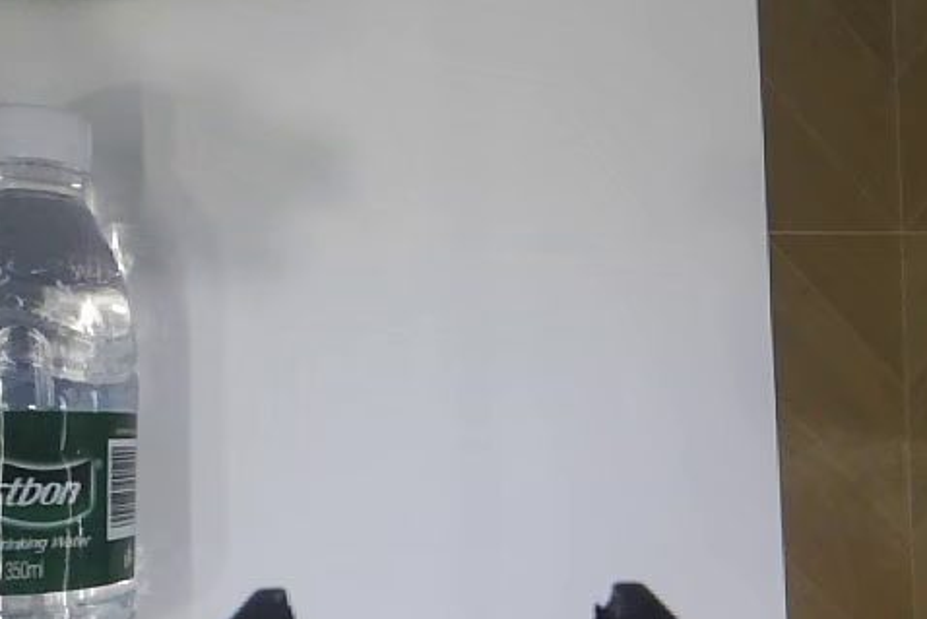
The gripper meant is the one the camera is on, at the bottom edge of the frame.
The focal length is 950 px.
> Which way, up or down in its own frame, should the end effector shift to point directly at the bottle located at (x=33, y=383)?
down
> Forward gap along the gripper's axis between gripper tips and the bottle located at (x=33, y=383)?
6.5 in
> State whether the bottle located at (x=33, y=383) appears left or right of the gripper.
left
